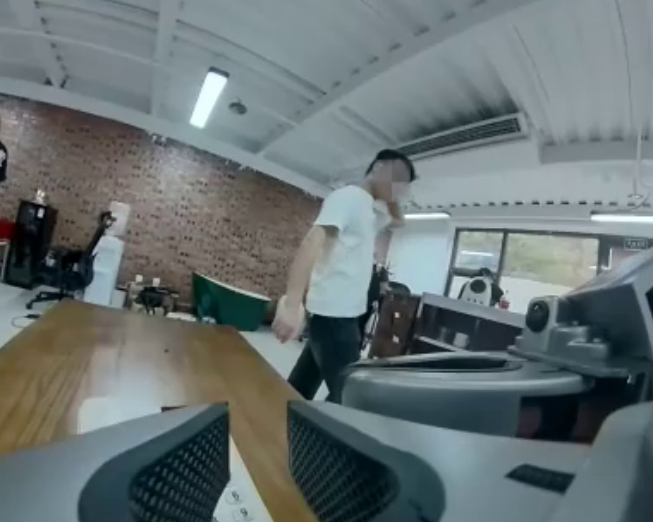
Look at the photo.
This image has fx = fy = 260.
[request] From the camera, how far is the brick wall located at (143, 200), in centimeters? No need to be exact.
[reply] roughly 280 cm
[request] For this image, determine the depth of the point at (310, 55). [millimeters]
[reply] roughly 1941 mm
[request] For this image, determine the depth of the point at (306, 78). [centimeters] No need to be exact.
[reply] roughly 223 cm
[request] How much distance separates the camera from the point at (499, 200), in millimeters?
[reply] roughly 3923 mm
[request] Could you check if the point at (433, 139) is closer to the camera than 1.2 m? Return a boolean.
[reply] false
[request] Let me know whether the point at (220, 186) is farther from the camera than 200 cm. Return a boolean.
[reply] true
